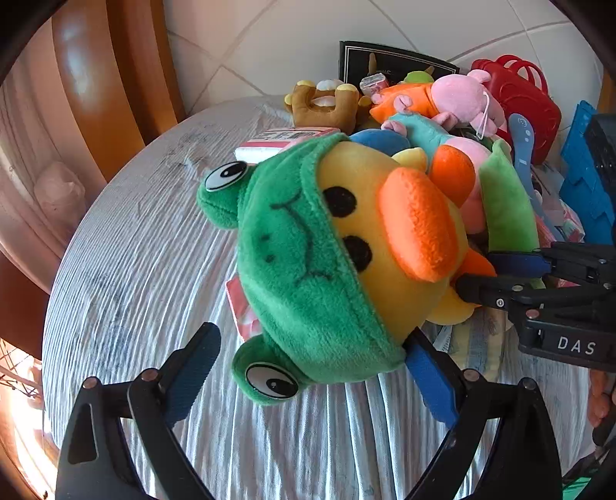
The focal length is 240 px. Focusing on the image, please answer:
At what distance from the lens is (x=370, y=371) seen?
87 millimetres

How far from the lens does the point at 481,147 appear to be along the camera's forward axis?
158 mm

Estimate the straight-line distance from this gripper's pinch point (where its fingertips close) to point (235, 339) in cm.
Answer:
9.3

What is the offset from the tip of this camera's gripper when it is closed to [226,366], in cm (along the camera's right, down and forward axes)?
(-6.7, 5.4, 4.7)

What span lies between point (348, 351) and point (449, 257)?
0.165ft

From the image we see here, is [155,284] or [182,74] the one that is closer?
[155,284]

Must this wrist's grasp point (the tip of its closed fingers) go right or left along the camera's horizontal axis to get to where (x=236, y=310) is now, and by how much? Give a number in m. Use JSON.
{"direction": "left", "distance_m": 0.048}

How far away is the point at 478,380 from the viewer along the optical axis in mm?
60

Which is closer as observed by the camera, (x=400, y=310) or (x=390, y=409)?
(x=400, y=310)

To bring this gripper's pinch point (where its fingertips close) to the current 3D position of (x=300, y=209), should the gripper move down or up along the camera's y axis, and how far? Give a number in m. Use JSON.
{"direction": "up", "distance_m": 0.053}

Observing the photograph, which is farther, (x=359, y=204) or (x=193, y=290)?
(x=193, y=290)

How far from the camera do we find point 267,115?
1.474 feet

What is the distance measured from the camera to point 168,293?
0.708 feet

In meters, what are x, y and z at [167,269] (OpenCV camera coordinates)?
(-0.155, 0.010, 0.232)

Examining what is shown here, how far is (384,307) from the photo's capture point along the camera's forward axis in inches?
3.20

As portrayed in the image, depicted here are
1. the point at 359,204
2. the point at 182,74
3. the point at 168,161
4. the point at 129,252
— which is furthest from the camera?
the point at 182,74

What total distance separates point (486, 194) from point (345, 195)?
0.511 ft

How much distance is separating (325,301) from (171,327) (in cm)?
18.7

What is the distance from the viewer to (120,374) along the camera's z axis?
163 millimetres

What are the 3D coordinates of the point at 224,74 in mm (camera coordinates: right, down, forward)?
(-232, -525, 484)

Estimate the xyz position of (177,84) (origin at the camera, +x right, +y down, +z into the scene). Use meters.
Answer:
(-0.370, -0.505, 0.460)

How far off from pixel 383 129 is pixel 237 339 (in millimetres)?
246

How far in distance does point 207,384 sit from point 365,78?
21.12 inches

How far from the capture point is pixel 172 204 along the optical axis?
0.961 feet

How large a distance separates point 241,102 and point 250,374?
0.660 m

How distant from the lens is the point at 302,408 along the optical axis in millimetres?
158

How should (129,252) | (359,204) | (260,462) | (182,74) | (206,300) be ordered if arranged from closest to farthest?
(359,204), (260,462), (206,300), (129,252), (182,74)
